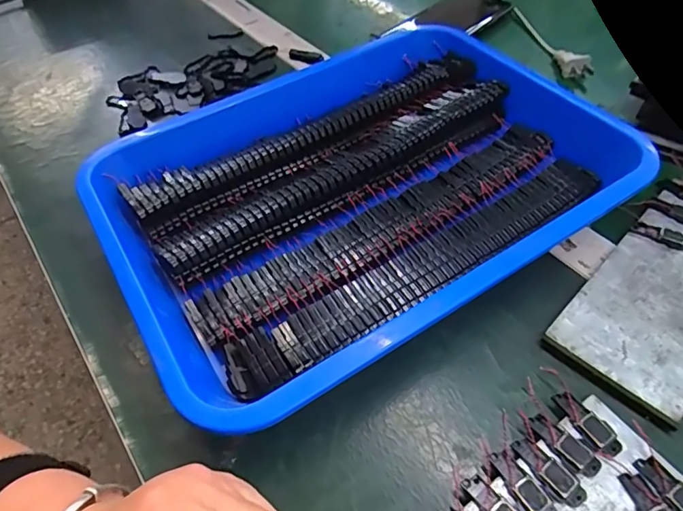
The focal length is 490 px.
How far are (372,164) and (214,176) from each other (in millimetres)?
119

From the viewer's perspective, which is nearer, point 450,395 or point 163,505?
point 163,505

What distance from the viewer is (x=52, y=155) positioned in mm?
450

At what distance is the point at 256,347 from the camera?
29.3 cm

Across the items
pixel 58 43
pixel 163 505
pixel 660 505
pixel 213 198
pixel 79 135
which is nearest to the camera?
pixel 163 505

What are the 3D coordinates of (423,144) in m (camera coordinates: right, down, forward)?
(0.065, -0.088, 0.386)

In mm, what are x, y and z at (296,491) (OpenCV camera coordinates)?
(-24, 125, 258)

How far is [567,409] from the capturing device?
270 mm

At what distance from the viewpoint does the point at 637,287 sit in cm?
32.1

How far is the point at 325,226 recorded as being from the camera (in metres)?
0.36

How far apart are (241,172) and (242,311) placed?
118 mm

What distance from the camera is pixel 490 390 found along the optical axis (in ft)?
0.95

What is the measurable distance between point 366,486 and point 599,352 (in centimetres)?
15.8

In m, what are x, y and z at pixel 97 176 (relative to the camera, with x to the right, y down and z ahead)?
(-0.179, -0.058, 0.359)

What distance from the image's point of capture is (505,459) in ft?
0.83

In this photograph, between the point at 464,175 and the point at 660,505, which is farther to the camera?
the point at 464,175

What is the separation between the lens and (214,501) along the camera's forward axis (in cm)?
17.5

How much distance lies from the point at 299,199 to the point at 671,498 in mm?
270

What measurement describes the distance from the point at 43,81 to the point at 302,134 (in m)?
0.35

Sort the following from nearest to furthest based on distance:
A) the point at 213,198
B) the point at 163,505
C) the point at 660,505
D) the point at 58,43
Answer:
the point at 163,505 → the point at 660,505 → the point at 213,198 → the point at 58,43

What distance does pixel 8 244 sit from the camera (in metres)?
1.49

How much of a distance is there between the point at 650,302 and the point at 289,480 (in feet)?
0.81

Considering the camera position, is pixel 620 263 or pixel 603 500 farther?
pixel 620 263
